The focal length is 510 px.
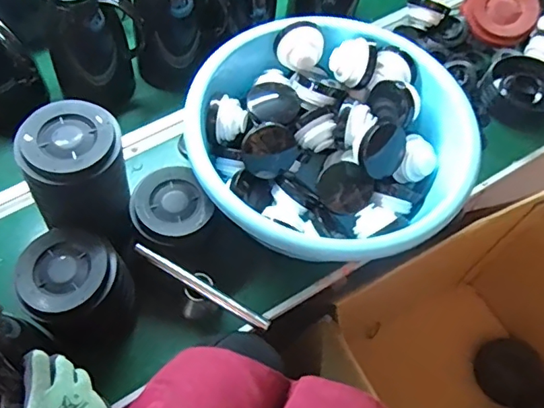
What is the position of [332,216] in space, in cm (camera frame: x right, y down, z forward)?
(8.4, 1.8, 76.2)

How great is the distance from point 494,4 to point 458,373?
69.4cm

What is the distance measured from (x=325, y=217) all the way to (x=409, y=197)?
121 mm

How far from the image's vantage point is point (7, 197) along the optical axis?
2.266 feet

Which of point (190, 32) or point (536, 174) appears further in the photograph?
point (536, 174)

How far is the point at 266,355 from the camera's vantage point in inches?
25.03

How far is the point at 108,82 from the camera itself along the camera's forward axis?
30.76 inches

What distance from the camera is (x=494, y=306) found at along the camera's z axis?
3.587ft

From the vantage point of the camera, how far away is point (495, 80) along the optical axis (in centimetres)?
88.0

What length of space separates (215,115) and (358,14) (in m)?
0.422

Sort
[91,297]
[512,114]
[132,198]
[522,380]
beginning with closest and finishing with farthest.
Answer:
[91,297] < [132,198] < [512,114] < [522,380]

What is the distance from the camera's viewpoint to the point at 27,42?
0.746 m

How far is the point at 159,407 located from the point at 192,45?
53.1 centimetres

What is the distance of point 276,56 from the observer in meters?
0.772

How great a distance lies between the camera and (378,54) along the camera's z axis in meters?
0.752

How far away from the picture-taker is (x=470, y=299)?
1105mm

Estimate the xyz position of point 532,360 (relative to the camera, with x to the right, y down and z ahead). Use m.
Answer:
(0.492, 0.300, 1.059)

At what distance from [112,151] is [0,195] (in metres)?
0.243

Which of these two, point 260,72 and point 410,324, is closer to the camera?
point 260,72

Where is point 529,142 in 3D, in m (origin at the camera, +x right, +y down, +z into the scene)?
(0.401, -0.098, 0.870)

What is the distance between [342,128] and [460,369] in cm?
61.8

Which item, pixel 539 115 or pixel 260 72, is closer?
pixel 260 72

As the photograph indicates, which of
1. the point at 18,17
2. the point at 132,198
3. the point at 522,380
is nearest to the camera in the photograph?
the point at 132,198
